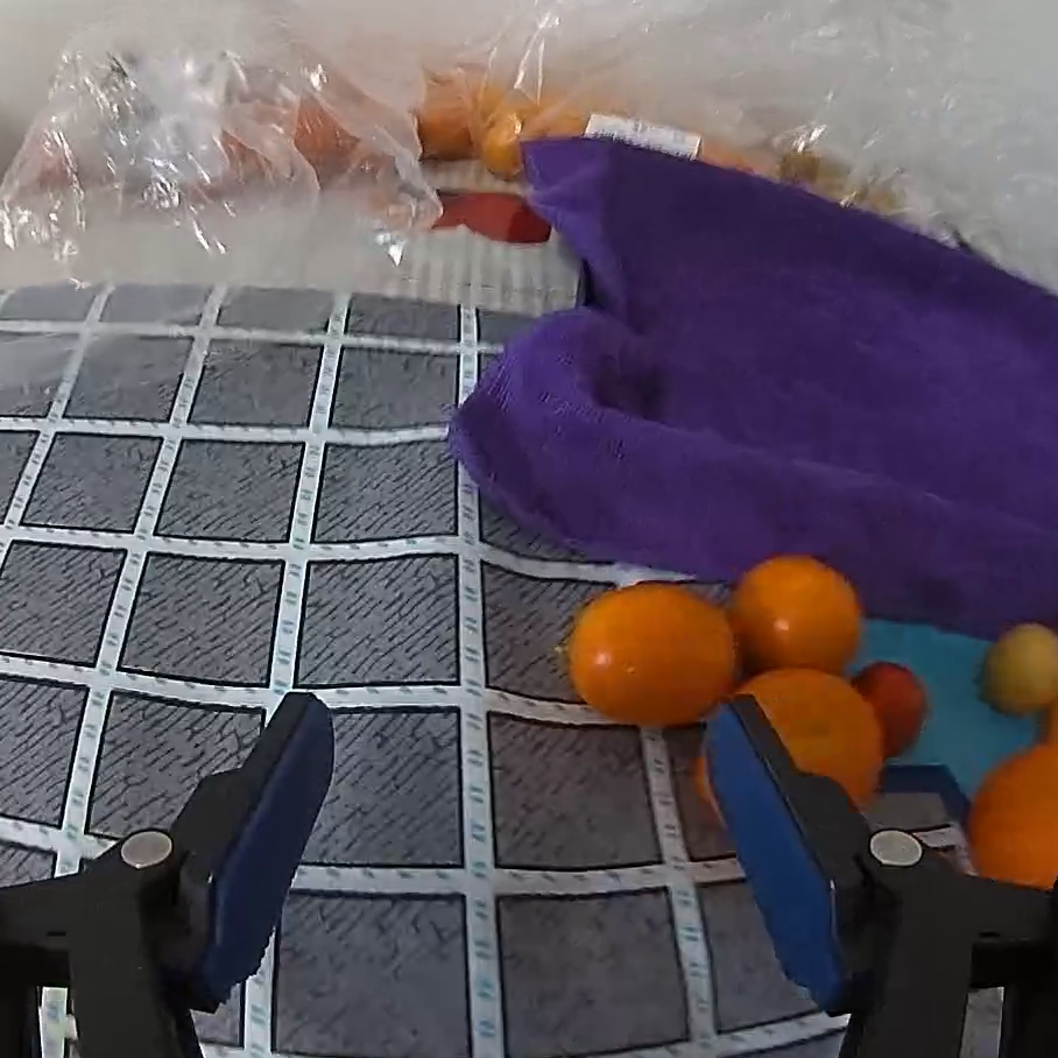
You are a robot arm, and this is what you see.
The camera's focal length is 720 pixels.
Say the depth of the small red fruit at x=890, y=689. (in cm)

14.9 cm

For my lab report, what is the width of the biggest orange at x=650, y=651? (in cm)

3.6 cm

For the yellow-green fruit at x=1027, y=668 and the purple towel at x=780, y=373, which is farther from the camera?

the purple towel

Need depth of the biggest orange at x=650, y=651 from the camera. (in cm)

14.2 cm

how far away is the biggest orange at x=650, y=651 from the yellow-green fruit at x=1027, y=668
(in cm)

11.5 cm

